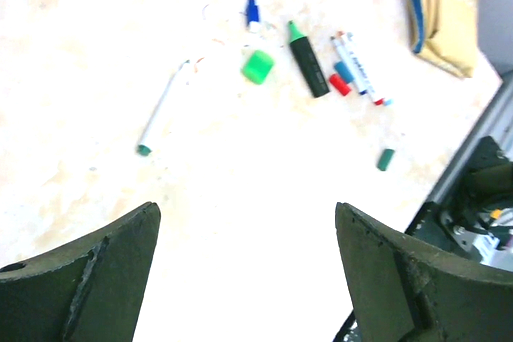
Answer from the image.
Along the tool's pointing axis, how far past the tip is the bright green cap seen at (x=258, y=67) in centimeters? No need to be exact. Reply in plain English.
Roughly 23 centimetres.
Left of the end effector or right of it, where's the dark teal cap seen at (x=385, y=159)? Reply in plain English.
Right, as far as I can tell.
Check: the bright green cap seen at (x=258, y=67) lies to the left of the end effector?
no
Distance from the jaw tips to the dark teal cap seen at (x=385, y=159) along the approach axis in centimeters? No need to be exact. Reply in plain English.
Roughly 19 centimetres ahead of the tips.
